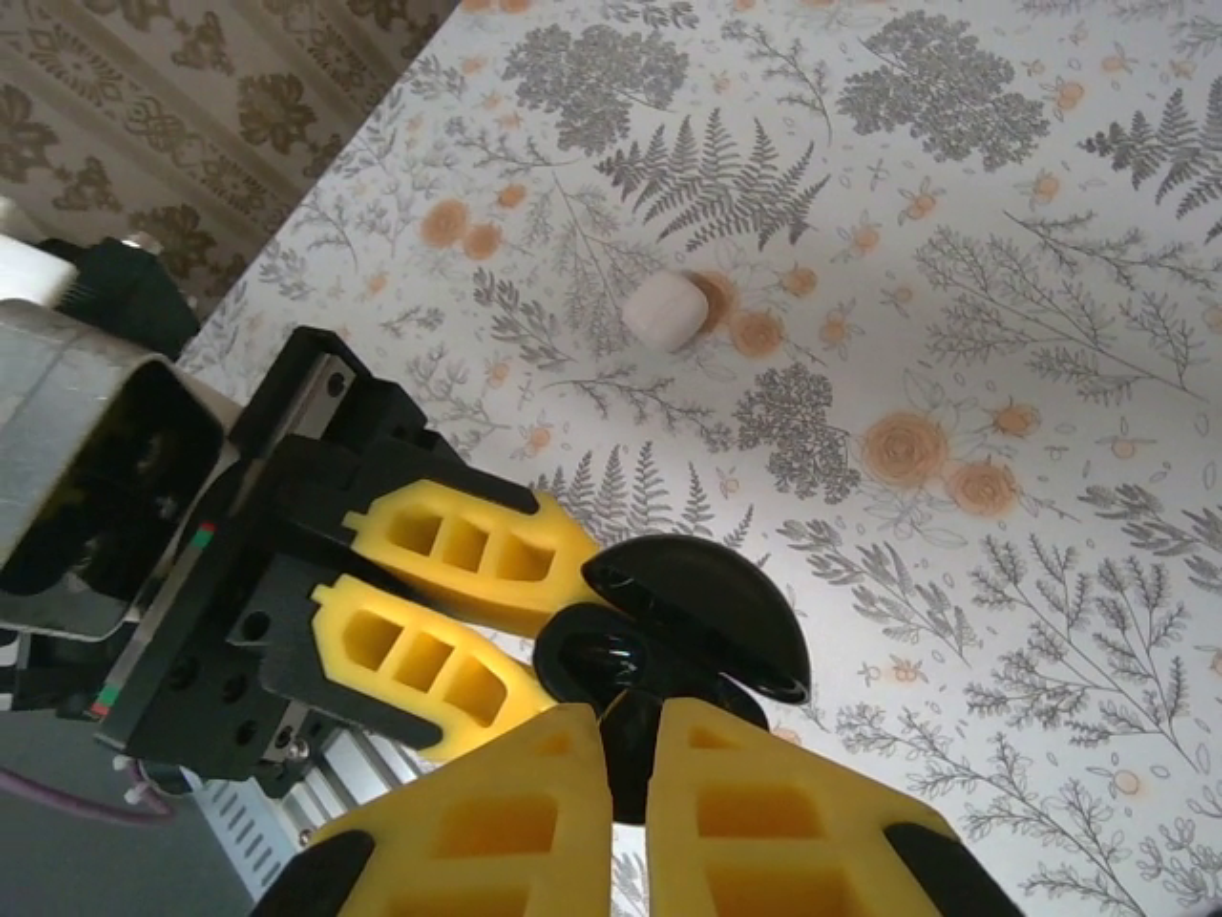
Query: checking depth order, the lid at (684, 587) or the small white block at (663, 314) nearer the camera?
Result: lid
